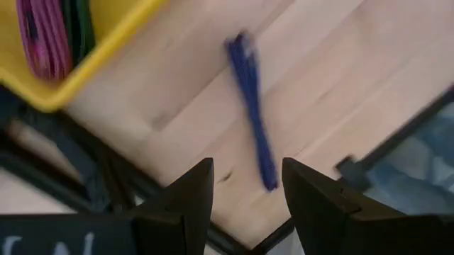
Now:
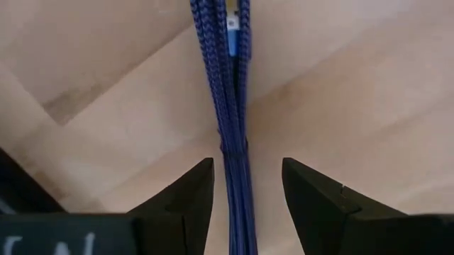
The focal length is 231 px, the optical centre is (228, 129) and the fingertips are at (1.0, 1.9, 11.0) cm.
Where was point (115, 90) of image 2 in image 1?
[189, 107]
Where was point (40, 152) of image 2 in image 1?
[147, 151]
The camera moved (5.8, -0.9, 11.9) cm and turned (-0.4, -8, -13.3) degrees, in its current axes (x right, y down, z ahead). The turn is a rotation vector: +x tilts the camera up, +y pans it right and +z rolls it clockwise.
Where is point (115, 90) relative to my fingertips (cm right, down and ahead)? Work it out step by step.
Same point in image 1: (189, 107)
Lens distortion: small
With the camera's turn undone = (189, 107) rotated by (0.4, 8, 13.3) degrees = (228, 101)
Disparity in x = 228 - 115 = 113 px
Pixels from centre = 228 - 228 = 0 px
Depth = (focal length × move right - pixels from centre × move ahead) / disparity = (231 × 5.8 - 0 × 11.9) / 113 = (1339.8 - 0) / 113 = 1339.8 / 113 = 11.9 cm
Right of the camera = (x - centre x) × depth / focal length = (115 - 228) × 11.9 / 231 = -5.8 cm
Down from the camera = (y - centre y) × depth / focal length = (90 - 129) × 11.9 / 231 = -2.0 cm
From the fingertips = (right, down, depth) - fingertips = (-5.8, -2.0, 11.9) - (1.0, 1.9, 11.0) = (-6.8, -3.9, 0.9) cm
If I closed now, would that point be between the fingertips? no
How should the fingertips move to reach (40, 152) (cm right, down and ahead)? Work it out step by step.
Same point in image 1: (147, 151)
Lens distortion: small
With the camera's turn undone = (147, 151) rotated by (0.4, 8, 13.3) degrees = (179, 134)
Disparity in x = 179 - 40 = 139 px
Pixels from centre = 179 - 228 = -49 px
Depth = (focal length × move right - pixels from centre × move ahead) / disparity = (231 × 5.8 - (-49) × 11.9) / 139 = (1339.8 - (-583.1)) / 139 = 1922.9 / 139 = 13.8 cm
Right of the camera ≈ -11.5 cm
Down from the camera ≈ 1.4 cm
From the fingertips = (right, down, depth) - fingertips = (-11.5, 1.4, 13.8) - (1.0, 1.9, 11.0) = (-12.5, -0.5, 2.8) cm
If I closed now, would that point be between the fingertips? no
